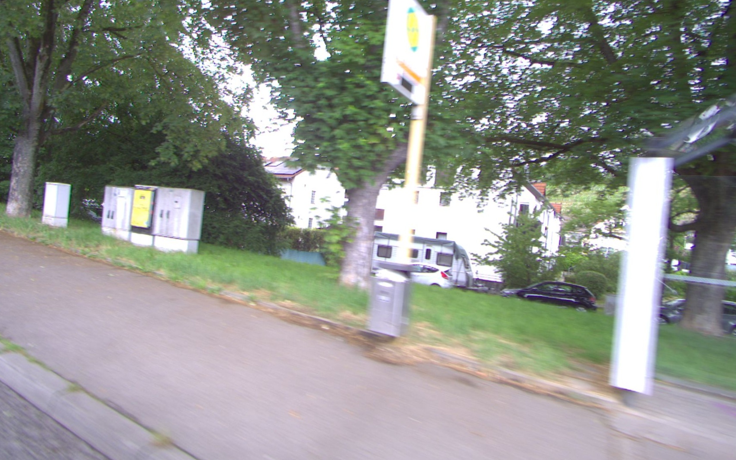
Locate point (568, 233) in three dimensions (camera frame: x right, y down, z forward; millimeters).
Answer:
(12220, 205, 26029)

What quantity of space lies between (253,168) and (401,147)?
1197 centimetres

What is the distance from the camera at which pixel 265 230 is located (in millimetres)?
18338

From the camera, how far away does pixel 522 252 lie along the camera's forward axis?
70.2 ft

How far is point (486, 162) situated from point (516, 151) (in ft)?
6.17

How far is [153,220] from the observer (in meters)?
10.1

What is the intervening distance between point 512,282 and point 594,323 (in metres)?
14.0

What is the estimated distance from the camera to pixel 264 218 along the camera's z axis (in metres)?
19.2

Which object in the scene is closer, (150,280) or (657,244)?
(657,244)

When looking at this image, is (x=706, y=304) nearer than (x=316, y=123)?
No

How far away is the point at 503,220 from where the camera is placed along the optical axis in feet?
91.3

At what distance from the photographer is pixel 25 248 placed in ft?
27.4

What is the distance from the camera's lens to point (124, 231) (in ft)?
34.8

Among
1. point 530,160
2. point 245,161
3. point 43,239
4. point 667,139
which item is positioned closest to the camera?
point 667,139

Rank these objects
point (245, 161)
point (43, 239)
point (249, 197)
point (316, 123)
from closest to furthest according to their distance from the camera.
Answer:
point (316, 123) → point (43, 239) → point (249, 197) → point (245, 161)

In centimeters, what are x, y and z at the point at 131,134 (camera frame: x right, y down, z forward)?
(-953, -369, 1722)

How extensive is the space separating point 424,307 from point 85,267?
18.8 feet

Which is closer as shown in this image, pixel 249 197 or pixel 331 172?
pixel 331 172

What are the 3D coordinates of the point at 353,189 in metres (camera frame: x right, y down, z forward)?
(-0.22, -0.62, 6.81)

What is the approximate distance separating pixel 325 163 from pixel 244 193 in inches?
560

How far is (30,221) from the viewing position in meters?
10.5

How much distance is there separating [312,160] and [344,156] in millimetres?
572

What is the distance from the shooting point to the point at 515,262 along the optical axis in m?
21.8
